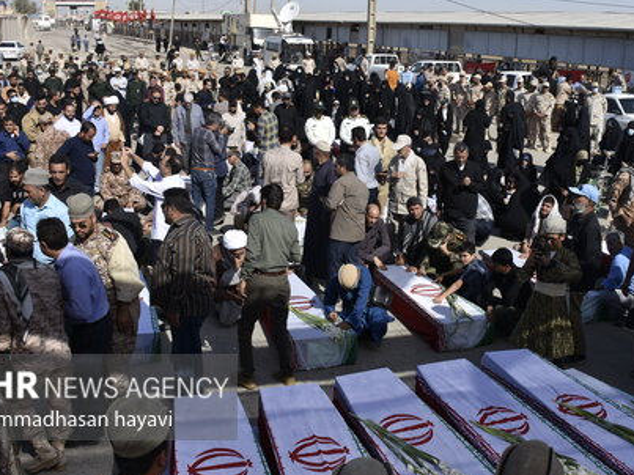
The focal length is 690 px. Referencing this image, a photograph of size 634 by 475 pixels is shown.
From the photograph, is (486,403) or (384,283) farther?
(384,283)

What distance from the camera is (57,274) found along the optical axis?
4.26 m

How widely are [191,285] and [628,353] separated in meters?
4.14

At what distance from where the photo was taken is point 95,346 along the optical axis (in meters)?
4.55

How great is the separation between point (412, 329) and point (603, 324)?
2020 millimetres

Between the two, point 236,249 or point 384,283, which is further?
point 384,283

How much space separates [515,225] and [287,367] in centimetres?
496

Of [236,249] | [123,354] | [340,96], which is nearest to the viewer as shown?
[123,354]

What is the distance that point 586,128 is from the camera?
40.5 feet

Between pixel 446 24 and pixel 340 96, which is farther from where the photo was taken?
pixel 446 24

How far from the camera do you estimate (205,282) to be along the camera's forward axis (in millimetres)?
5066

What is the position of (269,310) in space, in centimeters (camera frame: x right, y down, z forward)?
(-36, 57, 553)

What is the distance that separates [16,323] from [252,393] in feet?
6.84

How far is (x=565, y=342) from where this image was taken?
573cm

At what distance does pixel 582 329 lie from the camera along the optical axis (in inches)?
249

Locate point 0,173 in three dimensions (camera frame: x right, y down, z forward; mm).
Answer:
(-4199, -860, 9638)

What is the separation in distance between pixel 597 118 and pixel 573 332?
35.7 ft

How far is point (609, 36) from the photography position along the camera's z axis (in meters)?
25.0

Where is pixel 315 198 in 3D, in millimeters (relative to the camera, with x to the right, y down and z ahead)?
(-12, -421, 7580)

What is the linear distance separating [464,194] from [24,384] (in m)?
5.52

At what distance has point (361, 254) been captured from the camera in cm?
715

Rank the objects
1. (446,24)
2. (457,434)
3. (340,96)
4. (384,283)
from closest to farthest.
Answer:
(457,434), (384,283), (340,96), (446,24)

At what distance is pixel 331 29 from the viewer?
164ft
